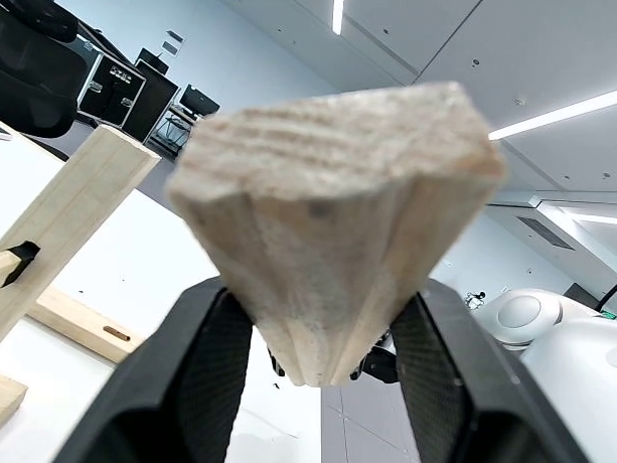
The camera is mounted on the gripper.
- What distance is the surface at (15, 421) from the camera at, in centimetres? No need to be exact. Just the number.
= 23
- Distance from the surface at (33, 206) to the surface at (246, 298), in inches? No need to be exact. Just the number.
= 8
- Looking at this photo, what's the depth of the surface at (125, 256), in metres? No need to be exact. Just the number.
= 0.51
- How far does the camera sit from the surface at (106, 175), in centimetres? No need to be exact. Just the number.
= 21
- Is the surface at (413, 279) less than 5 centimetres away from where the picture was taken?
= No
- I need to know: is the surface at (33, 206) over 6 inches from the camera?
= Yes
